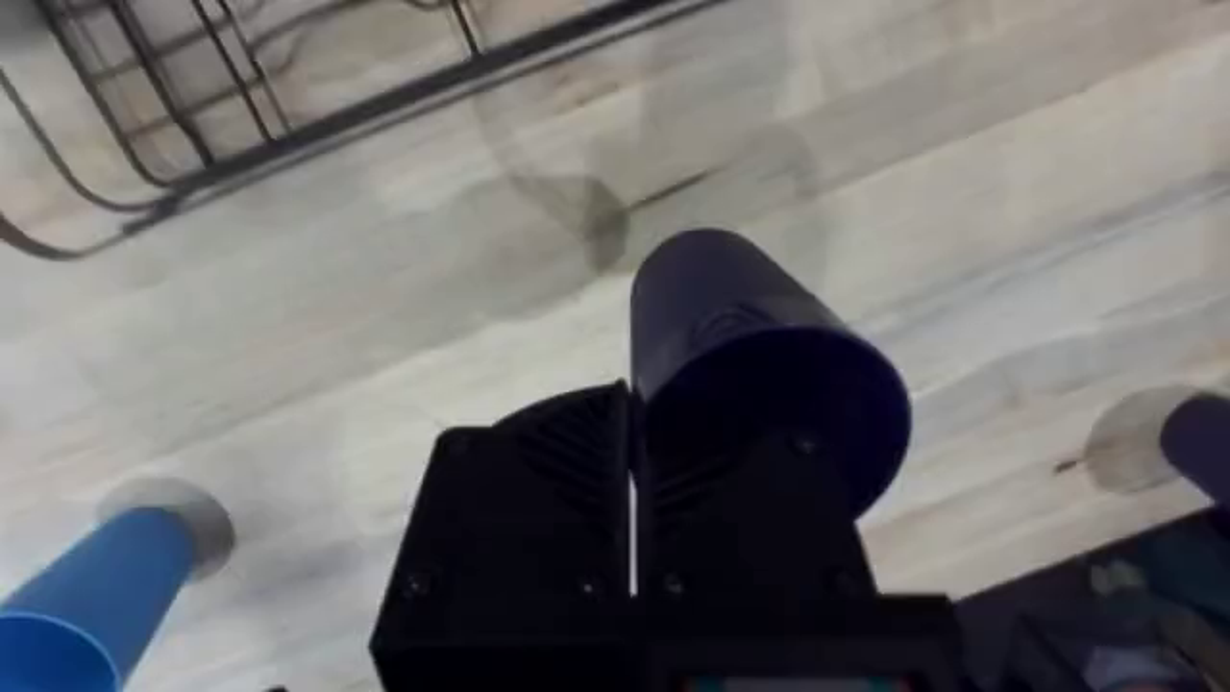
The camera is 38 centimeters above the work surface.
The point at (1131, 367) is 0 centimeters above the work surface.
